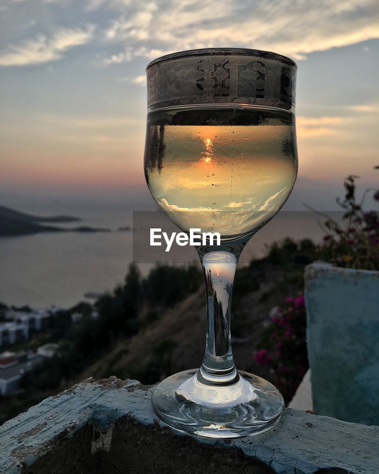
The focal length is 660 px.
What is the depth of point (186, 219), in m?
0.29
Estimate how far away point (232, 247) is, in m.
0.29
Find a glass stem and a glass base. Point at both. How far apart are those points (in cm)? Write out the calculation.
Glass stem: at (218, 318), depth ≈ 30.5 cm
Glass base: at (218, 406), depth ≈ 29.7 cm
Offset across the image ≈ 3.8 cm
Depth offset = 30.5 - 29.7 = 0.8 cm
Distance = √(offset across the image² + depth offset²) = √(3.8² + 0.8²) = 3.9 cm
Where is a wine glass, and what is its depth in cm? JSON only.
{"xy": [223, 196], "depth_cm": 27.5}
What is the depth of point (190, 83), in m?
0.28
